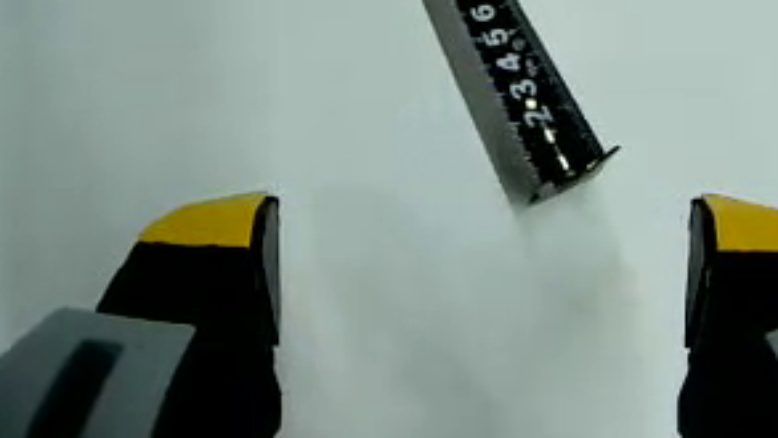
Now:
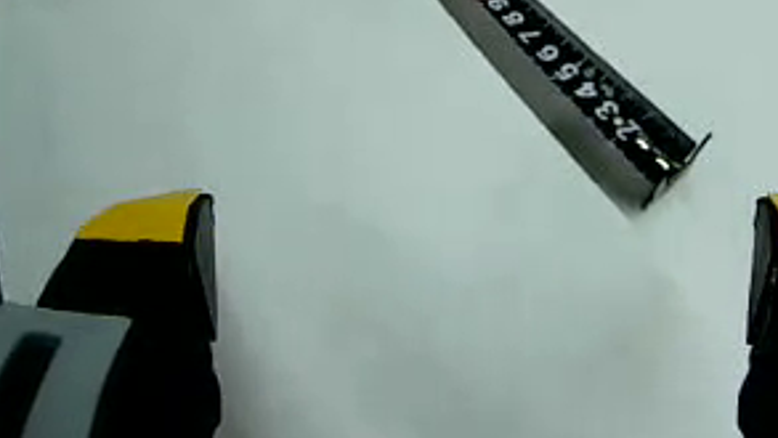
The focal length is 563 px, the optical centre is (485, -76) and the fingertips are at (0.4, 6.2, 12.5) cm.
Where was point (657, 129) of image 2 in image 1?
[568, 125]
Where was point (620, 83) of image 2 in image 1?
[545, 64]
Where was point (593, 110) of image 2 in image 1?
[508, 85]
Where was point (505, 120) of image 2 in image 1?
[426, 77]
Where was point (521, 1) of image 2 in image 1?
out of view
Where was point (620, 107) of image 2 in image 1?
[538, 89]
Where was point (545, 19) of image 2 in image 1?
out of view
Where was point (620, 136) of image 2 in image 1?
[526, 121]
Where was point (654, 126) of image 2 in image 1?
[566, 120]
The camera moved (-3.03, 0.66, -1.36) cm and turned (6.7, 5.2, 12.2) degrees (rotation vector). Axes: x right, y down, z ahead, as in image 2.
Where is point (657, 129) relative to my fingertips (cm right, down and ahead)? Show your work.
Same point in image 1: (568, 125)
Lens distortion: too large to triangulate
Depth by eye ≈ 16.5 cm
Right of the camera ≈ 5.5 cm
Down from the camera ≈ 6.5 cm
From the fingertips = (right, down, depth) - fingertips = (5.5, 6.5, 16.5) - (0.4, 6.2, 12.5) = (5.1, 0.3, 4.0) cm
Between the fingers? no
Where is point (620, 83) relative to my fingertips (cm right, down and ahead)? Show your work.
Same point in image 1: (545, 64)
Lens distortion: small
Without the rotation = (545, 64) rotated by (-6.7, -5.2, -12.2) degrees = (531, 123)
Parallax in x = 531 - 620 = -89 px
Pixels from centre = 531 - 485 = 46 px
Depth = (focal length × move right - pixels from centre × move ahead) / parallax = (563 × (-3.03) - 46 × (-1.36)) / (-89) = (-1705.89 - (-62.56)) / (-89) = -1643.33 / (-89) = 18.5 cm
Right of the camera ≈ 4.6 cm
Down from the camera ≈ 5.5 cm
From the fingertips = (right, down, depth) - fingertips = (4.6, 5.5, 18.5) - (0.4, 6.2, 12.5) = (4.2, -0.7, 6.0) cm
Between the fingers? no
